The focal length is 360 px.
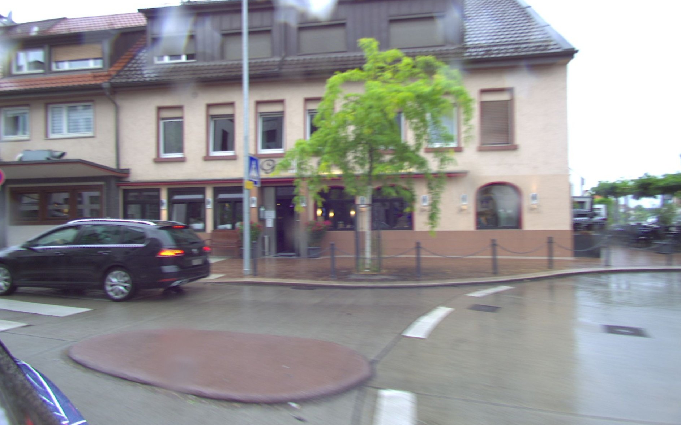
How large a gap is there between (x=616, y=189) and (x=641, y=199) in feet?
8.30

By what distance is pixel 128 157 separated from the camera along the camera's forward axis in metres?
13.8

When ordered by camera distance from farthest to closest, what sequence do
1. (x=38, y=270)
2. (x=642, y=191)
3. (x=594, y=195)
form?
(x=594, y=195) → (x=642, y=191) → (x=38, y=270)

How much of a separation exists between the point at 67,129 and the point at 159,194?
5.01 metres

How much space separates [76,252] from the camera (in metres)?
6.49

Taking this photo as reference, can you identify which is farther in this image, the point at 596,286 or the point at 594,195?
the point at 594,195

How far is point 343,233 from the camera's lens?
42.1 ft

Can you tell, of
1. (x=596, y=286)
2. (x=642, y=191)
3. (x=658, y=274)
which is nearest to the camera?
(x=658, y=274)

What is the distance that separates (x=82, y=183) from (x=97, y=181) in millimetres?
674

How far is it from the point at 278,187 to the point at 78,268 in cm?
777

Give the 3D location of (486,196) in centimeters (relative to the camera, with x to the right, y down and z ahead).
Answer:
(504, -54, 1255)

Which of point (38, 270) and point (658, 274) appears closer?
point (38, 270)

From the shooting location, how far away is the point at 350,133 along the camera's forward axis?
8.57 meters

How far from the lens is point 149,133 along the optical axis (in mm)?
13671

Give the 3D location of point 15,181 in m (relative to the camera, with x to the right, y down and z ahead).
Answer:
(-12.52, -1.15, 13.71)

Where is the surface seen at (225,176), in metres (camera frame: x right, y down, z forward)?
(-4.26, -1.31, 13.27)

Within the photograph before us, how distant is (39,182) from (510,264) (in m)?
16.8

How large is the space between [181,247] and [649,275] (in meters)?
10.2

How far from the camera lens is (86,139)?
1414 cm

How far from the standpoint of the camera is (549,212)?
1217 centimetres

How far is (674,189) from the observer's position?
48.6 feet

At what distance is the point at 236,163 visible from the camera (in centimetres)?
1325

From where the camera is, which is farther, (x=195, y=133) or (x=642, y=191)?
(x=642, y=191)
